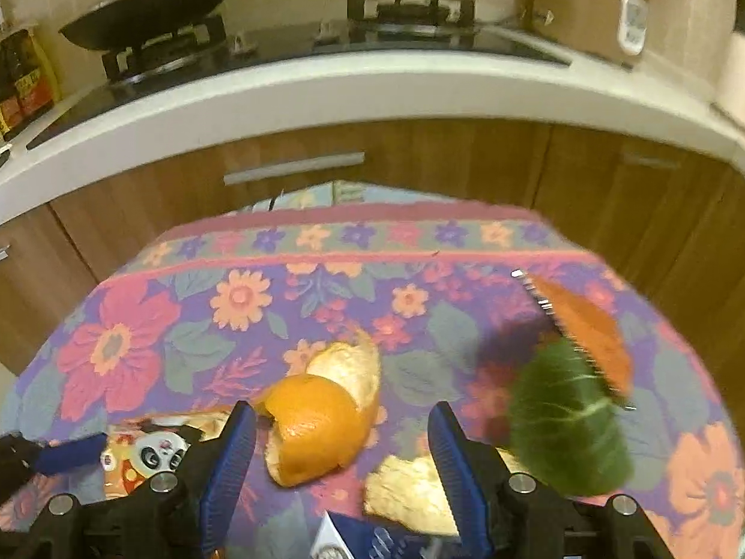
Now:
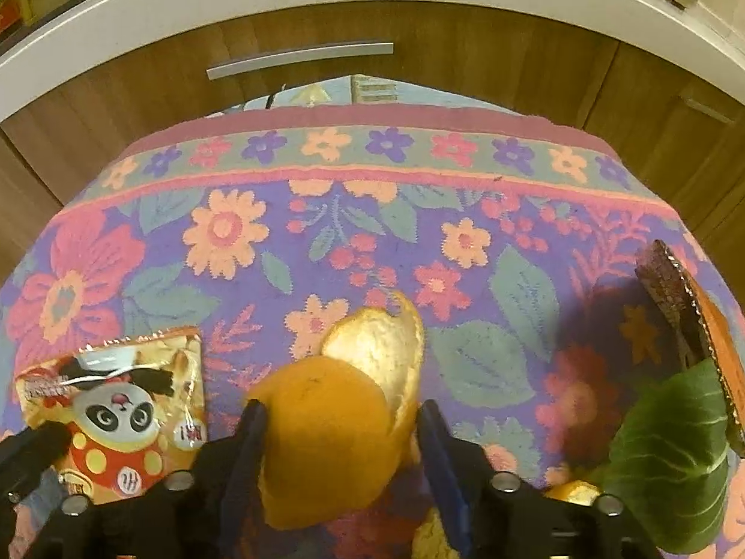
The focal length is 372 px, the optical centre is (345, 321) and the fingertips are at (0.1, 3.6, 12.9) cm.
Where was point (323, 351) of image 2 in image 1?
[306, 371]
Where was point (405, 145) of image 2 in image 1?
[369, 235]
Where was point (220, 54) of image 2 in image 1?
[232, 162]
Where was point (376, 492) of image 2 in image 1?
[344, 462]
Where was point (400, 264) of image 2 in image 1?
[362, 317]
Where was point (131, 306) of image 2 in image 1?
[171, 348]
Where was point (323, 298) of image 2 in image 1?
[309, 340]
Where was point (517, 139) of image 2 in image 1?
[456, 221]
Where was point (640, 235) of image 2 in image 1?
[555, 279]
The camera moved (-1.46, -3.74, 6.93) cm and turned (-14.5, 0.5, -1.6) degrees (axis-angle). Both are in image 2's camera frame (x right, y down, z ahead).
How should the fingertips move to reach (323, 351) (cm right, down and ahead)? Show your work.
In image 1: (306, 371)
Lens distortion: small
With the camera's turn undone = (306, 371) rotated by (14.5, -0.5, 1.6) degrees = (303, 275)
Disparity in y = 275 - 351 = -76 px
Pixels from centre = 275 - 321 = -46 px
Depth = (focal length * move down - pixels from centre * move ahead) / disparity = (372 * (-3.74) - (-46) * 6.93) / (-76) = (-1391.28 - (-318.78)) / (-76) = -1072.5 / (-76) = 14.1 cm
Right of the camera = (x - centre x) * depth / focal length = (323 - 345) * 14.1 / 372 = -0.8 cm
Down from the camera = (y - centre y) * depth / focal length = (351 - 321) * 14.1 / 372 = 1.1 cm
Offset = (right, down, depth) - fingertips = (-0.8, 1.1, 14.1) - (0.1, 3.6, 12.9) = (-0.9, -2.5, 1.2) cm
Between the fingers? no
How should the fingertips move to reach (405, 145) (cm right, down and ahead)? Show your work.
In image 1: (369, 235)
Lens distortion: too large to triangulate
Depth by eye: about 19.5 cm
Right of the camera: about 3.5 cm
Down from the camera: about -10.2 cm
Offset = (right, down, depth) - fingertips = (3.5, -10.2, 19.5) - (0.1, 3.6, 12.9) = (3.4, -13.8, 6.6) cm
Between the fingers? no
